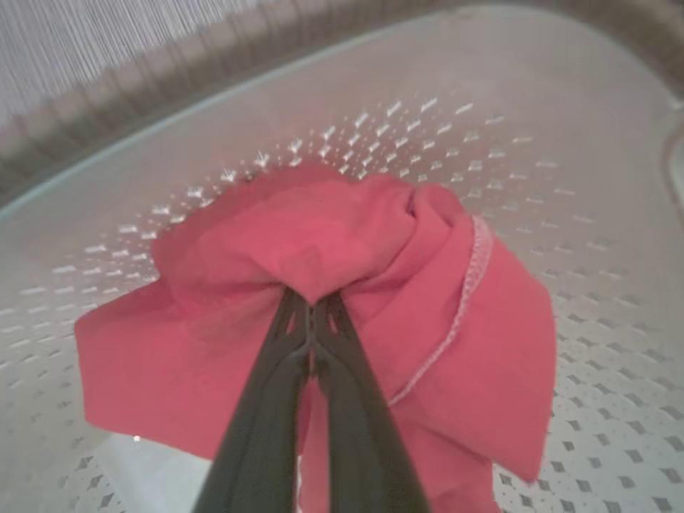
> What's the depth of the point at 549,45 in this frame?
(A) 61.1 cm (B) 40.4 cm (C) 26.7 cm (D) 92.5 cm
(C)
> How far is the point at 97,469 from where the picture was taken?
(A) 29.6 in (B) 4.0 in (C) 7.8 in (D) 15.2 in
(C)
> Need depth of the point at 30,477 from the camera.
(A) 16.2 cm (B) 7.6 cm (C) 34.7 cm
(A)
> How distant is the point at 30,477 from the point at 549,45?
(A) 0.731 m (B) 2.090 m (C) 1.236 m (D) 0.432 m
(D)
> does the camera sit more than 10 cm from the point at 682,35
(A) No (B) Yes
(B)
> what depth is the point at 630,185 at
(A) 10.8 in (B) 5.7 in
(A)
